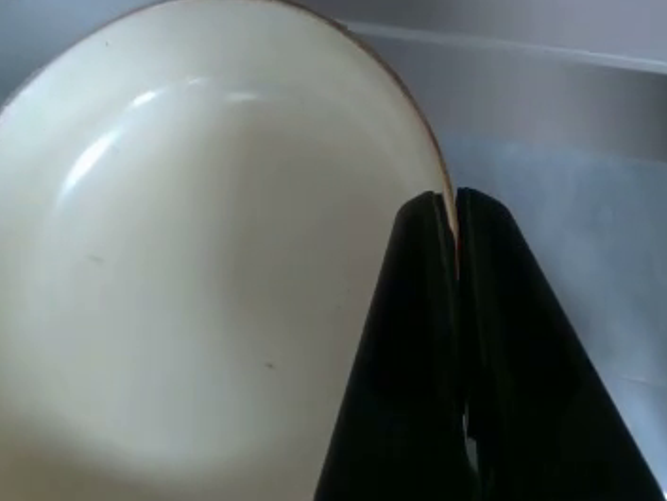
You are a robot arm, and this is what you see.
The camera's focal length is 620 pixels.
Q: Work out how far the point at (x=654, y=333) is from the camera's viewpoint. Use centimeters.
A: 71.1 centimeters
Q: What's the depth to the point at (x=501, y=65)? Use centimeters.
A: 66.3 centimeters
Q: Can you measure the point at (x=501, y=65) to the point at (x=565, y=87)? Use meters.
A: 0.076 meters
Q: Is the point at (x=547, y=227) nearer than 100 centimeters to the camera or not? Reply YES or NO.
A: YES
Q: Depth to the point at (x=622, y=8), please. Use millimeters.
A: 349 millimeters
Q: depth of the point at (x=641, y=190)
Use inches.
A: 28.2 inches
